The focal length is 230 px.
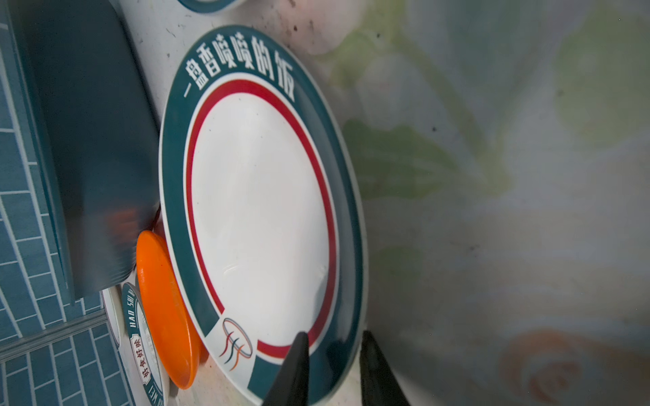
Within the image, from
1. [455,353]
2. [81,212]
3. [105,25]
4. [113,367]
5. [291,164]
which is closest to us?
[455,353]

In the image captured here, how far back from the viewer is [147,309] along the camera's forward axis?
0.905ft

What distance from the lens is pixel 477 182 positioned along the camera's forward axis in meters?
0.065

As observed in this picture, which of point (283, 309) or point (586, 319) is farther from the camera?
point (283, 309)

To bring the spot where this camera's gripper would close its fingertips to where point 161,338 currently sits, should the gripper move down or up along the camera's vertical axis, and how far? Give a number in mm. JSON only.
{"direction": "down", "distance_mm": 87}

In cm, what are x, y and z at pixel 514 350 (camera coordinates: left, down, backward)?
(-5.3, 3.7, -6.6)

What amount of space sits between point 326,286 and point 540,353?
6.8cm

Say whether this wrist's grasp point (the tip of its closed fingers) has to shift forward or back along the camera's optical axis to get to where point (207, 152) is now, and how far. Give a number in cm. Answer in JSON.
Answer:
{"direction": "forward", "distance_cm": 4.6}

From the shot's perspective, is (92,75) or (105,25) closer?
(92,75)

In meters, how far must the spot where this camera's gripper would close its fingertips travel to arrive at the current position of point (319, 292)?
0.019

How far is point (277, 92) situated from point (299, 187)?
36mm

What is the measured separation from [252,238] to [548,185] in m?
0.121

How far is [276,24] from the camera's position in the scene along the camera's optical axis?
0.104 meters

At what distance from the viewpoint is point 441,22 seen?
6.5cm

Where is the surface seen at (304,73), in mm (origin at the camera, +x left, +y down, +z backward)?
(8, -42, -75)

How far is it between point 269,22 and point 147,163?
157 mm

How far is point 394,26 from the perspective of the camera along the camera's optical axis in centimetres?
7.3

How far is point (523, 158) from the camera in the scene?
58 millimetres

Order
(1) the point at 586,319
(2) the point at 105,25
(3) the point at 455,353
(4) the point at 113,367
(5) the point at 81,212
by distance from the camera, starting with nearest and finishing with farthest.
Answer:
(1) the point at 586,319
(3) the point at 455,353
(5) the point at 81,212
(2) the point at 105,25
(4) the point at 113,367

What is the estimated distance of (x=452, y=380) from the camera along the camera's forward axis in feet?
0.256

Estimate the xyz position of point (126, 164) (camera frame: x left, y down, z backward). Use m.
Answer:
(0.159, -0.035, -0.178)

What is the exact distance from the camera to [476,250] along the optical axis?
68 millimetres

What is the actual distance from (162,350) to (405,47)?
351 mm

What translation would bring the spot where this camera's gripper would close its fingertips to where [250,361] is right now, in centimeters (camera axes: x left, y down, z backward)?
(4.7, 3.3, -4.3)

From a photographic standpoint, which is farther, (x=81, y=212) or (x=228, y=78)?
(x=81, y=212)

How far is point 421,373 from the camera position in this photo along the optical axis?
0.278 ft

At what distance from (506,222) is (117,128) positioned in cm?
25.2
